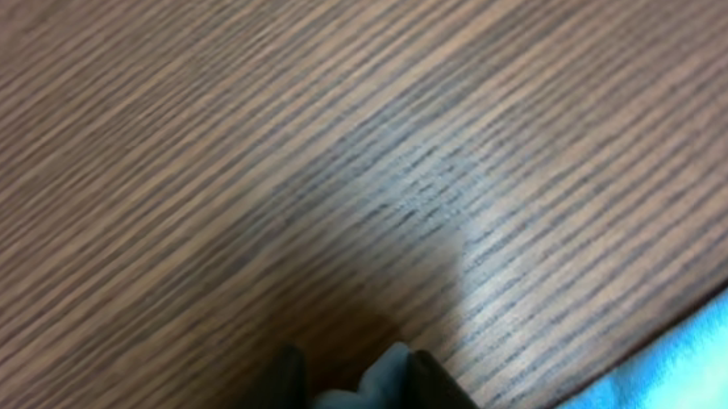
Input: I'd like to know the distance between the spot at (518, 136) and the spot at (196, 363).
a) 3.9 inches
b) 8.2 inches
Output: a
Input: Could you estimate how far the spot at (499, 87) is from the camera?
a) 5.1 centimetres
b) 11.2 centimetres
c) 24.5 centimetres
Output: b
